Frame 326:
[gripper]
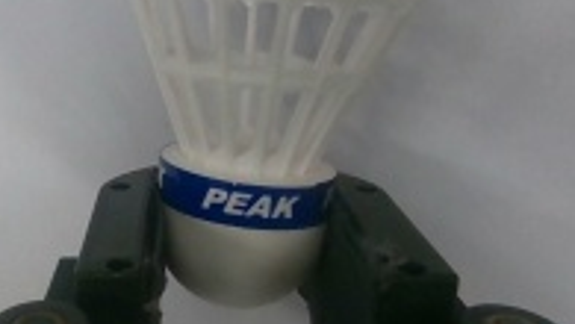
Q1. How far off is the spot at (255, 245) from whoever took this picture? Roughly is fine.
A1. around 3 inches

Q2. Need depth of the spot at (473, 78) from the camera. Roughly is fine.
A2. around 5 inches

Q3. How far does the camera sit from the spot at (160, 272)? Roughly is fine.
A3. around 3 inches

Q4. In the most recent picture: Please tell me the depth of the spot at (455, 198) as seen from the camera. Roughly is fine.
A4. around 5 inches

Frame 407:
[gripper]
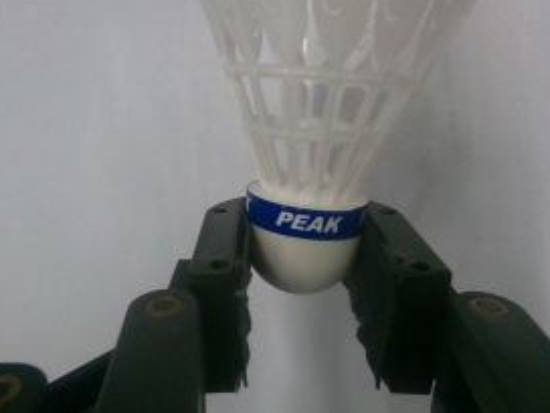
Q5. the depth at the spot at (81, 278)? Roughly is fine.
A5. around 6 inches

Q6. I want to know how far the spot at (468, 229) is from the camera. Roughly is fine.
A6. around 6 inches

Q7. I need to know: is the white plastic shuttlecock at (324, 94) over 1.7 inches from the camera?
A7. yes

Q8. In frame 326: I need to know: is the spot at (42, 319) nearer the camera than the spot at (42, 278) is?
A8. yes

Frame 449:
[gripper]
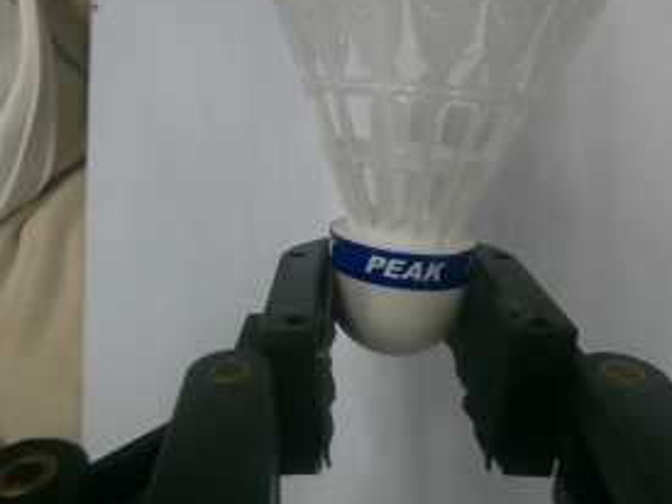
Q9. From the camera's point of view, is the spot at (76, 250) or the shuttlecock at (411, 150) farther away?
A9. the spot at (76, 250)

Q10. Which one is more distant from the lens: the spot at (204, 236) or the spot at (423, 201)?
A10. the spot at (204, 236)

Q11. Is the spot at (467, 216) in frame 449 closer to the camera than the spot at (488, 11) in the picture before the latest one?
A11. yes

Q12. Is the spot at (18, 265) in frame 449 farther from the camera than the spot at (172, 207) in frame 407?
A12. yes

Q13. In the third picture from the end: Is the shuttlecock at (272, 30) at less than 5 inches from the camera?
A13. yes

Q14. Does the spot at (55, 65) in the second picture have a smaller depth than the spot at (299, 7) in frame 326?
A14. no

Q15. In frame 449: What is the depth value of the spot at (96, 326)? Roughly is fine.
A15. around 7 inches

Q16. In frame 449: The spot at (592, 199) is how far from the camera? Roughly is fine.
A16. around 7 inches

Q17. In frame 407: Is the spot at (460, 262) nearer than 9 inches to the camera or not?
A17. yes

